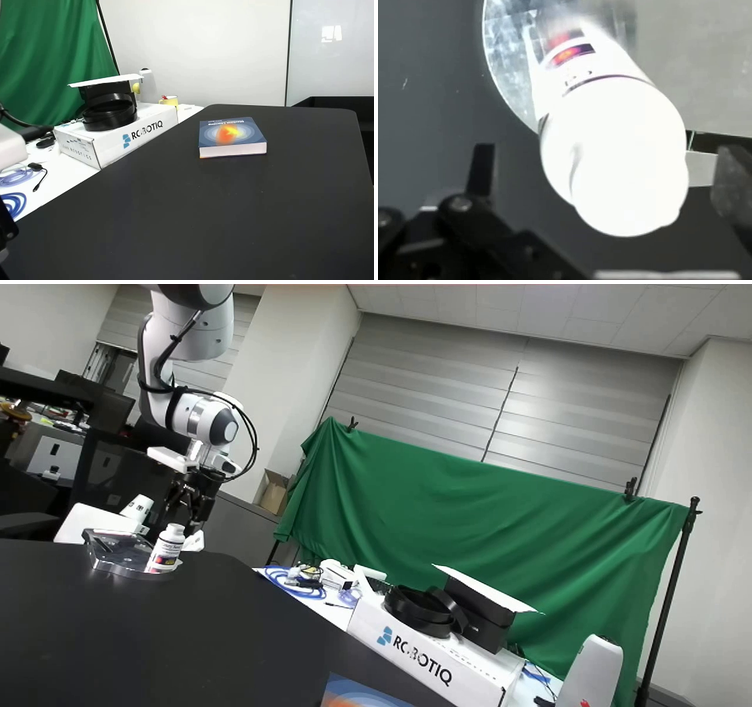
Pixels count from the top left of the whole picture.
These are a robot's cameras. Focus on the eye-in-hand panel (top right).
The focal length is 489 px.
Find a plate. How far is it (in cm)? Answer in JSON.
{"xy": [723, 35], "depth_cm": 24.6}
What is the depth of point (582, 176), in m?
0.163
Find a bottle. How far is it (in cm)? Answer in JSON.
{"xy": [618, 150], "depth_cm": 16.5}
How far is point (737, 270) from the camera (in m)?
0.319
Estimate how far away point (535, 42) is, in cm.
24.6
